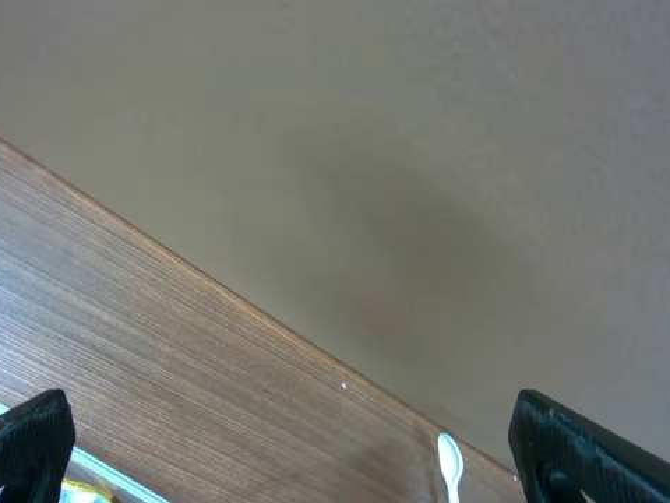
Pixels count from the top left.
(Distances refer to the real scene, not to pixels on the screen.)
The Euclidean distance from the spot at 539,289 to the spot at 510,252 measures 1.7 inches.
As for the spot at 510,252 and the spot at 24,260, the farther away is the spot at 24,260.
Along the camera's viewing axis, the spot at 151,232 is 18.2 inches out.
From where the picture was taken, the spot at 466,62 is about 9.1 inches away.
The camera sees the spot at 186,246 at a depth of 18.0 inches.
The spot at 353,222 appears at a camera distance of 13.8 inches.
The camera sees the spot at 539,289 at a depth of 13.4 inches.
